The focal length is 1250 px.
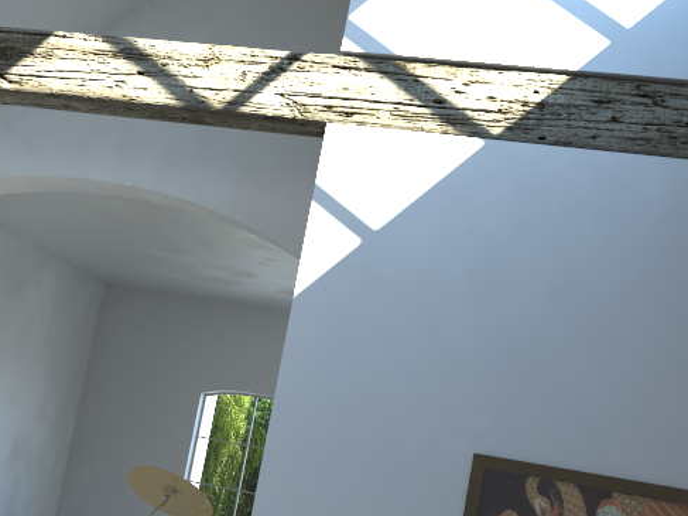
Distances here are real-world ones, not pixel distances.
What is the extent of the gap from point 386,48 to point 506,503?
1549 millimetres

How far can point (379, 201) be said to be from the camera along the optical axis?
4.12 m

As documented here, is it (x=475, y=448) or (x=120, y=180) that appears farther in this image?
(x=120, y=180)

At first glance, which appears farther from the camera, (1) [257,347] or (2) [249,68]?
(1) [257,347]

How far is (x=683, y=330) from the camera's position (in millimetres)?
3802

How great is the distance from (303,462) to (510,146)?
121 centimetres

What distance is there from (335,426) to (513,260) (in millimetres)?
767

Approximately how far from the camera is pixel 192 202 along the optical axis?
18.6 feet

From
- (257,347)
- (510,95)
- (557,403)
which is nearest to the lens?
(557,403)

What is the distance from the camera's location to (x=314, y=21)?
5733mm

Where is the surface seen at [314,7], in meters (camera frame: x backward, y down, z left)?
(-5.75, -1.12, 0.14)

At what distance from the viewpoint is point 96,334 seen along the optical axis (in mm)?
11243

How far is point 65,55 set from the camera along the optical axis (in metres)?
4.52

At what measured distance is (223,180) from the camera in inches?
223

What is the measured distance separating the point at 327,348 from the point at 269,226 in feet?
5.24

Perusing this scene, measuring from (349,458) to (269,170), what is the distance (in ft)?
6.56

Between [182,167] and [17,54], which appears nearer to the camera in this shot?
[17,54]

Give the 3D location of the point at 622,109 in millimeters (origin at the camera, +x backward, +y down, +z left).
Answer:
(-4025, -464, -876)

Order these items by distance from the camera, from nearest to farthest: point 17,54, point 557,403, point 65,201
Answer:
1. point 557,403
2. point 17,54
3. point 65,201

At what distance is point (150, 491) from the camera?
826 centimetres

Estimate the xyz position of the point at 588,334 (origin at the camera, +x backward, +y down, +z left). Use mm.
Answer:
(-3862, 235, -749)

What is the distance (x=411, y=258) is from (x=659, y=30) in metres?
1.05

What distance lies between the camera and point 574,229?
395 cm
